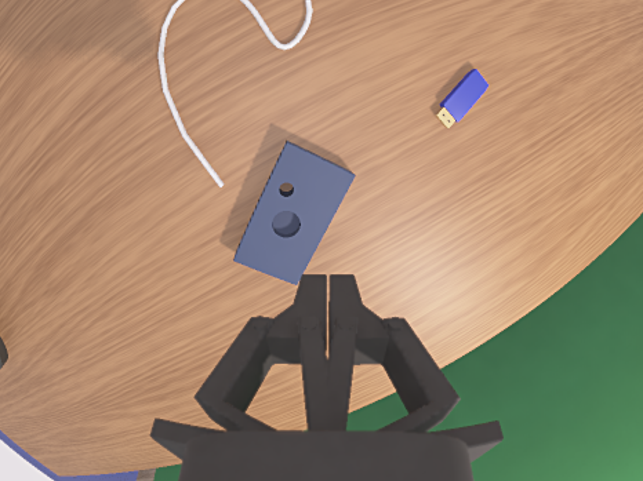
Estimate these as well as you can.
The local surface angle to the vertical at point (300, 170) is 90°.
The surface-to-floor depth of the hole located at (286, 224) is 0.006 m.
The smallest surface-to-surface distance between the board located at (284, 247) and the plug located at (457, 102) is 0.075 m.
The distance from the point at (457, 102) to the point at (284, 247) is 0.164 m.
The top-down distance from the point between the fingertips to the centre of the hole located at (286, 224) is 0.019 m.
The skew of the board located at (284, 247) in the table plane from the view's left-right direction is 63°.
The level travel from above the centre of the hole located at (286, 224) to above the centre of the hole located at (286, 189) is 0.024 m.
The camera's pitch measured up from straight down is 25°.
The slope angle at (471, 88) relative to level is 1°.
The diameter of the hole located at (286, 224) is 0.020 m.
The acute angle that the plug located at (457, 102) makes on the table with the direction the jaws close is 48°.
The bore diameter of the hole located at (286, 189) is 0.010 m.
